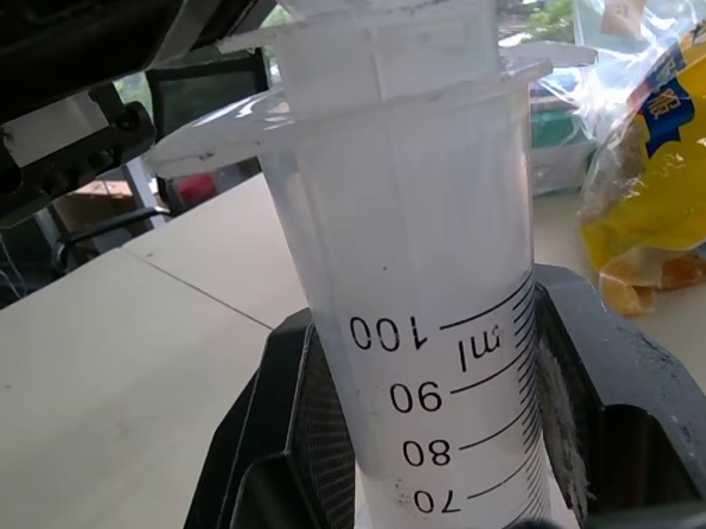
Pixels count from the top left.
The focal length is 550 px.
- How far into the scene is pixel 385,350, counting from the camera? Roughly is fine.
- 71 millimetres or so.
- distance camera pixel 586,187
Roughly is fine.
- It's roughly 359 millimetres from the lens.
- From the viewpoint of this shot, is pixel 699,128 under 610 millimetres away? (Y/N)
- Y.
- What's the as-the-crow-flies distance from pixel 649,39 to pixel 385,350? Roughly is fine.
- Roughly 408 millimetres in a straight line.
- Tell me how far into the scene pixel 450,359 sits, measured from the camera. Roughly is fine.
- 71 millimetres.
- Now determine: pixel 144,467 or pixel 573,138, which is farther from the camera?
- The more distant is pixel 573,138.
